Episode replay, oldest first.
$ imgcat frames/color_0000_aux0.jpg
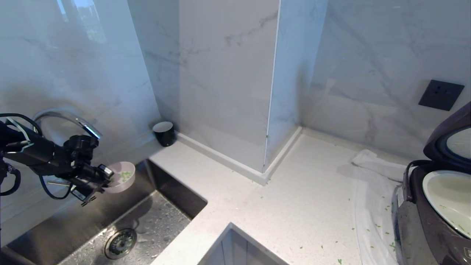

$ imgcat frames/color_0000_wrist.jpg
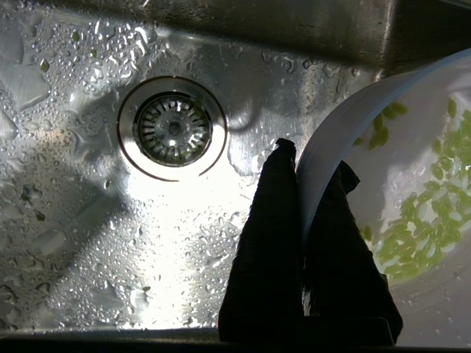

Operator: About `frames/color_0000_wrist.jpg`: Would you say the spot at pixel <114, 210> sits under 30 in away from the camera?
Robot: yes
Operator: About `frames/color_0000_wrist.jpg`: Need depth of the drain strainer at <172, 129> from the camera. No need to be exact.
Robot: 14 in
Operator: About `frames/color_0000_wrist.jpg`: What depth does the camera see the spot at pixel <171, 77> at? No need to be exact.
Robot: 14 in
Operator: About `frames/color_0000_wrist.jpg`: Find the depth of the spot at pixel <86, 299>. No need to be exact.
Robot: 16 in
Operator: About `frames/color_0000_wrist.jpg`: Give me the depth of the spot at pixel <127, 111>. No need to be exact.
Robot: 14 in
